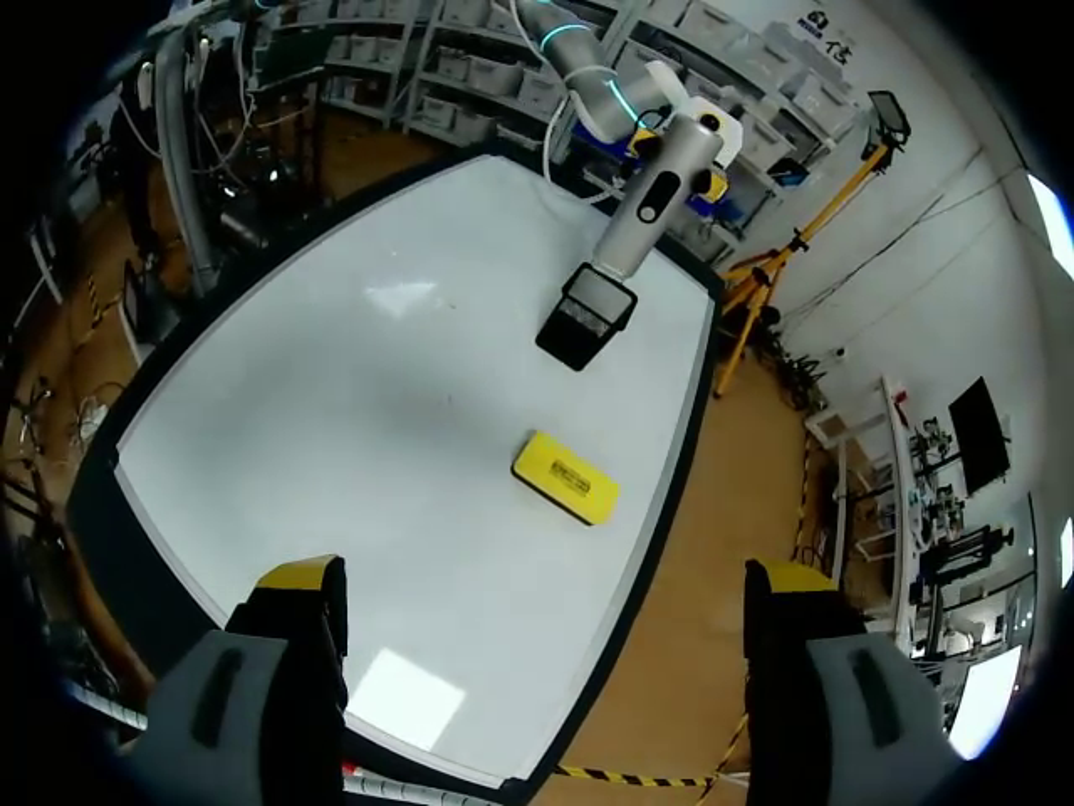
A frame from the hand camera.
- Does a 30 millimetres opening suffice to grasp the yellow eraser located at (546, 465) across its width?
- No.
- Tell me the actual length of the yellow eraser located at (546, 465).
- My estimate is 0.110 metres.
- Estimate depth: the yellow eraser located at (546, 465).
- 0.345 metres.
